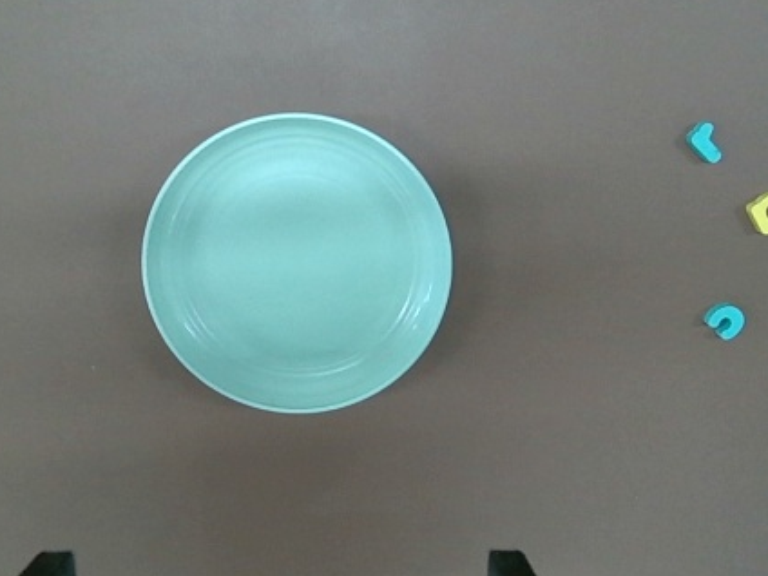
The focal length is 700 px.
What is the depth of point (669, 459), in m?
0.523
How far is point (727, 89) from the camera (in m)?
0.445
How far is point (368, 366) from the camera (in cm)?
47.8
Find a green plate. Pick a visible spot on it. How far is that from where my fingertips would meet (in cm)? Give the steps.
Where the fingertips would meet: pixel (284, 566), depth ≈ 16.4 cm
Green plate: pixel (296, 256), depth ≈ 46.3 cm
Ahead = object depth - fingertip depth = 46.3 - 16.4 = 29.9 cm
Right of the fingertips ≈ -1.1 cm
Down from the fingertips ≈ -9.2 cm
Straight-line distance = √(ahead² + right² + down²) = √(29.9² + (-1.1)² + (-9.2)²) = 31.3 cm
